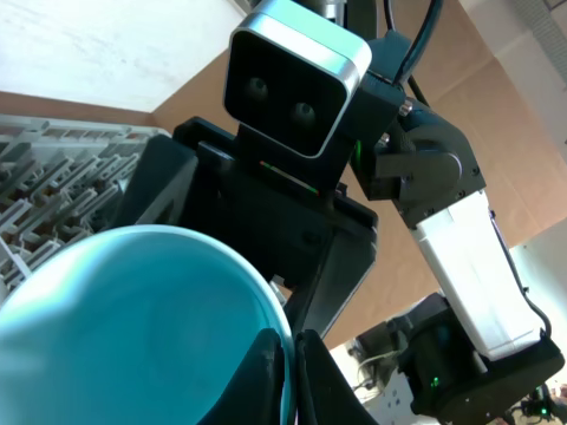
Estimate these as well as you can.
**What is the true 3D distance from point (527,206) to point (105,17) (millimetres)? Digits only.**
973

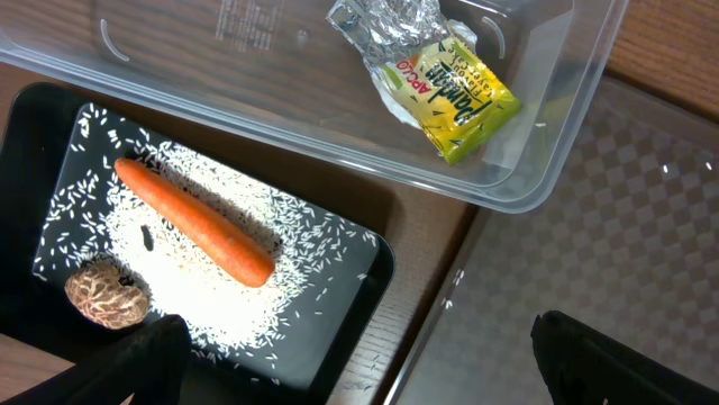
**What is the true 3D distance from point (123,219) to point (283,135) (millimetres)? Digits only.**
185

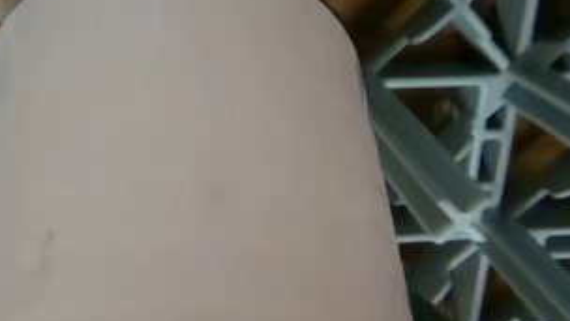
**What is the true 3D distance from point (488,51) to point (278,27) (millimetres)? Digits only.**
130

